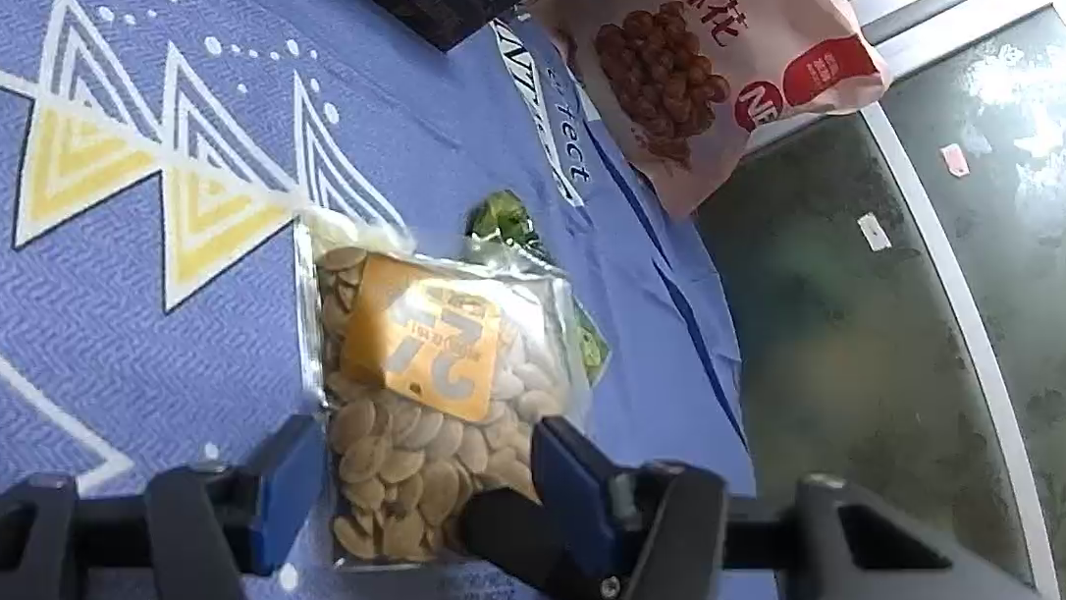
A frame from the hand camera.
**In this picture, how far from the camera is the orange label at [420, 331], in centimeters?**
approx. 17.9 centimeters

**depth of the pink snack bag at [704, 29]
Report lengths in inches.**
approx. 19.9 inches

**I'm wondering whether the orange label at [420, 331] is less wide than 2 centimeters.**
no

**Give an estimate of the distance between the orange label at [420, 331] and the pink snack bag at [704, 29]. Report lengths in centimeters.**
approx. 43.1 centimeters

